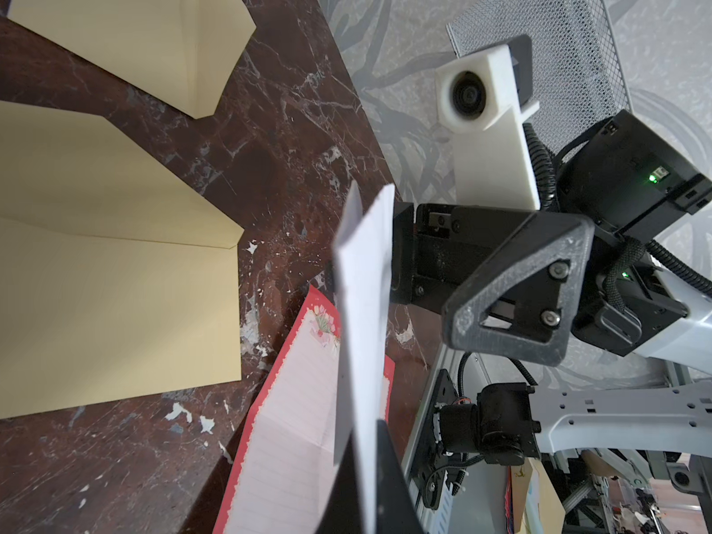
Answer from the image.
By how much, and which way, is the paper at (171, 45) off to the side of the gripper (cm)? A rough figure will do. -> left 18 cm
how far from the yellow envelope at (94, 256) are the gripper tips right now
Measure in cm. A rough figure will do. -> 20 cm
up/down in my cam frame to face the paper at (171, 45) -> up
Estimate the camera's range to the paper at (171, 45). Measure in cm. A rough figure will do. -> 27 cm
